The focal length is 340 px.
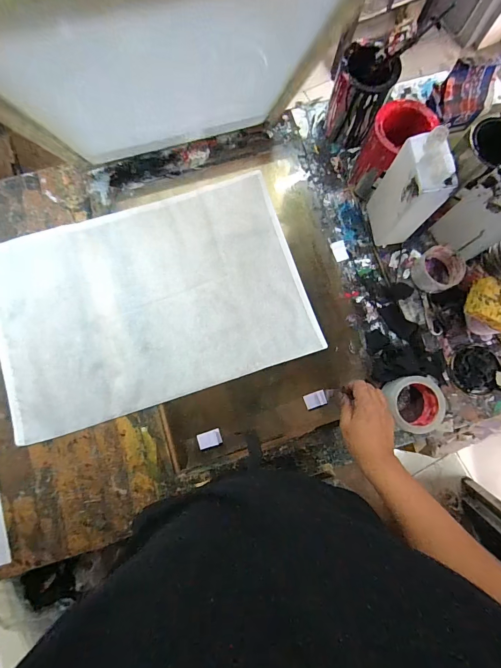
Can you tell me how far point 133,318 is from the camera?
0.677 meters

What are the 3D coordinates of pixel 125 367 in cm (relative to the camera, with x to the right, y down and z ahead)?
(-24.2, 6.4, 65.7)

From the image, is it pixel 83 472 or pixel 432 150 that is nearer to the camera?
pixel 432 150

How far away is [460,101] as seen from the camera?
600 millimetres

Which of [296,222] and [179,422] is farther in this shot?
[296,222]

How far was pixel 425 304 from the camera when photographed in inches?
26.37

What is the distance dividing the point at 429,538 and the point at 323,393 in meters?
0.282

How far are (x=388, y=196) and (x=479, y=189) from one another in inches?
5.47

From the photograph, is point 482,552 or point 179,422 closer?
point 482,552

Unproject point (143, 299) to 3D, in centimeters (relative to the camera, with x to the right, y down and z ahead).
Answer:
(-21.4, -7.0, 68.4)

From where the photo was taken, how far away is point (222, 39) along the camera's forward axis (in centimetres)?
57.1

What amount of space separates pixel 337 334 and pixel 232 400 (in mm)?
245

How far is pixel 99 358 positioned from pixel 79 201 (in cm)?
34.2

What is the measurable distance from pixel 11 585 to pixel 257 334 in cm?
70.5

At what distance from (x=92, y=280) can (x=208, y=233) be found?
0.255m

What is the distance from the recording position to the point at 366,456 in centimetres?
50.5

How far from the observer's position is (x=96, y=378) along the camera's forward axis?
65.4 cm

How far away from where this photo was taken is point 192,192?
28.59 inches

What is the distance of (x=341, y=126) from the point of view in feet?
2.278

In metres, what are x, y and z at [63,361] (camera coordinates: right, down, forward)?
(-0.364, 0.054, 0.661)

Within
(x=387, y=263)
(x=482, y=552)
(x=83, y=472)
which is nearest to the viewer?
(x=482, y=552)

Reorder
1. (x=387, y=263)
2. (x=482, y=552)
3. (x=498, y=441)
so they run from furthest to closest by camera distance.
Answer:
(x=498, y=441)
(x=387, y=263)
(x=482, y=552)

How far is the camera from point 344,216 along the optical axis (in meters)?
0.718
